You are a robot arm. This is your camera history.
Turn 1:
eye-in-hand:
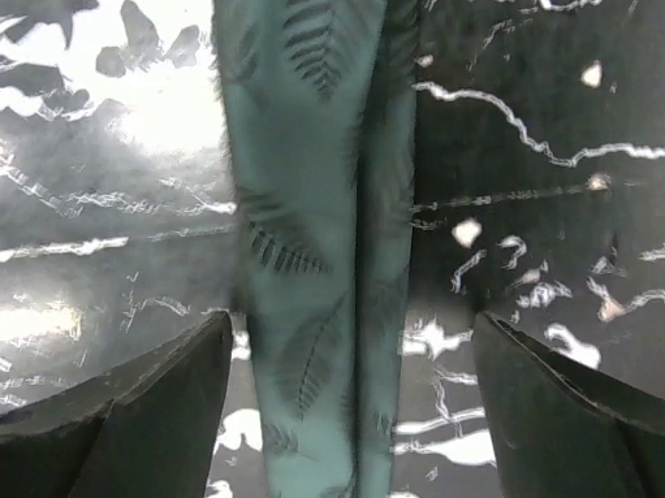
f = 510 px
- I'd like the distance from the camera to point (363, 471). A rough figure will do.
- Approximately 7 inches.
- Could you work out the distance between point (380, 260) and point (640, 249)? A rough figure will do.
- Best guess: 3 inches.
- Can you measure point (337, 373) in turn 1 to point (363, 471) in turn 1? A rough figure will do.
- Roughly 2 inches.
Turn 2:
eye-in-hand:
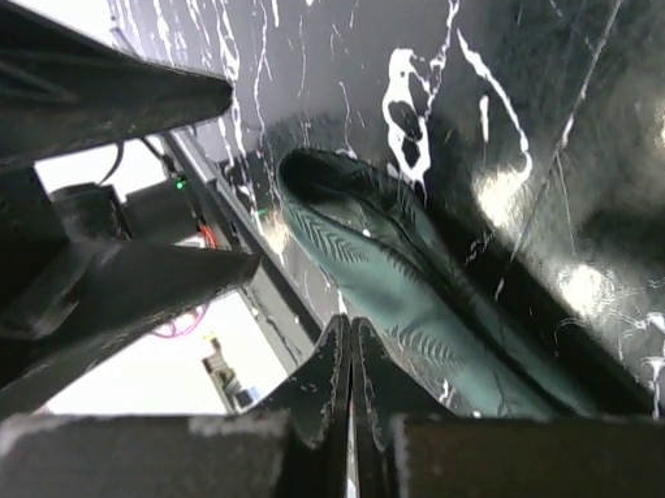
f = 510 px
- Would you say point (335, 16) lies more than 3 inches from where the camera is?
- Yes
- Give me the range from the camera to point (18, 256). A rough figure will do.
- It's roughly 7 inches from the lens.
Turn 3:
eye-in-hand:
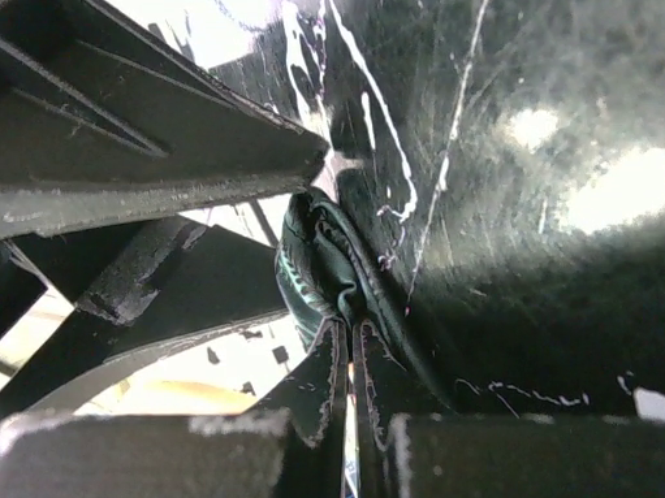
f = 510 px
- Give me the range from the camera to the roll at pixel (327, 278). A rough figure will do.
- I'd estimate 6 inches.
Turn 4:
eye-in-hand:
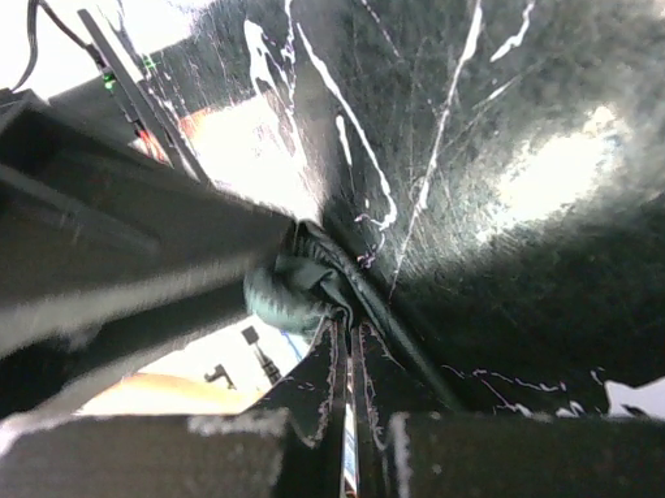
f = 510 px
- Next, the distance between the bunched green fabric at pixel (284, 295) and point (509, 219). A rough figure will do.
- About 4 inches, straight-line.
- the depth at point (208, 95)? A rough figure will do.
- 8 inches from the camera.
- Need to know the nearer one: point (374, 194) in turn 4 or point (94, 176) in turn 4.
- Point (374, 194) in turn 4 sits closer.
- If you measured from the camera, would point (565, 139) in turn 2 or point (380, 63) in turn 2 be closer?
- Should be point (565, 139) in turn 2.
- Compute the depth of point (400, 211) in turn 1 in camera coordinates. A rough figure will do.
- Maybe 5 inches.
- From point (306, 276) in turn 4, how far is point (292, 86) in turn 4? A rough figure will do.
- Looks like 2 inches.
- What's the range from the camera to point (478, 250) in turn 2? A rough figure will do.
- Point (478, 250) in turn 2 sits about 6 inches away.
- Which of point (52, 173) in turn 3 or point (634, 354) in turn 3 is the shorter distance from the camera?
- Point (634, 354) in turn 3 is in front.
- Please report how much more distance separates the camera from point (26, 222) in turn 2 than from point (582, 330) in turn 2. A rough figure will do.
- Just about 2 inches.
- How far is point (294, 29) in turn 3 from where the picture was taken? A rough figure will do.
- That's 4 inches.
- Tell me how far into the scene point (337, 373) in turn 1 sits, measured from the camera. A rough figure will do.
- It's roughly 6 inches from the lens.
